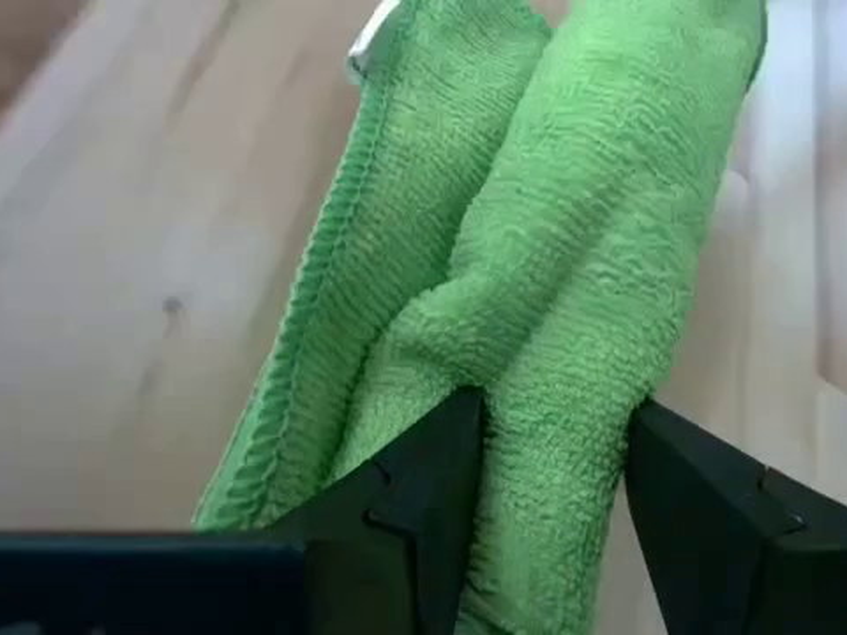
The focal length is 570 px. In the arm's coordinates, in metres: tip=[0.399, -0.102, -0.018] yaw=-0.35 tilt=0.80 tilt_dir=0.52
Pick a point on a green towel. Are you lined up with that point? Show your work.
Green towel: at (494, 276)
Where the gripper would land if it went straight down: (558, 422)
Offset right in the image: about -0.019 m
Offset up in the image: about 0.024 m
Image right, in the arm's axes = (cos(yaw), sin(yaw)) = (cos(-0.35), sin(-0.35)) = (0.939, -0.343)
Image up, in the arm's axes = (-sin(yaw), cos(yaw)) = (0.343, 0.939)
Move = offset right * image right + offset up * image up = -0.019 * (0.939, -0.343) + 0.024 * (0.343, 0.939) = (-0.010, 0.029) m
New position = tip + move = (0.399, -0.102) + (-0.010, 0.029) = (0.389, -0.073) m
Length of the move = sqrt((-0.010)^2 + 0.029^2) = 0.031 m
Lined up (within 0.02 m)? 0.031 >= 0.02, so no
